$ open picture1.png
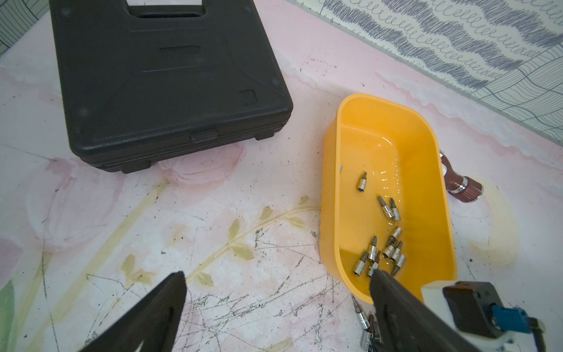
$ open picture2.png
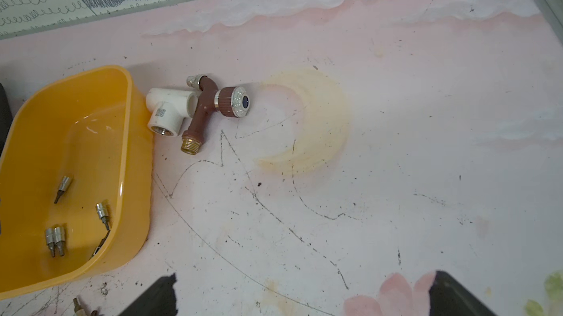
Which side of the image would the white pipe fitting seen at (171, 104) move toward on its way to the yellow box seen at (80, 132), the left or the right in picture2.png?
left

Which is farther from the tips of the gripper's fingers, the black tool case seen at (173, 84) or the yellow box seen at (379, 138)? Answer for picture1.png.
the yellow box

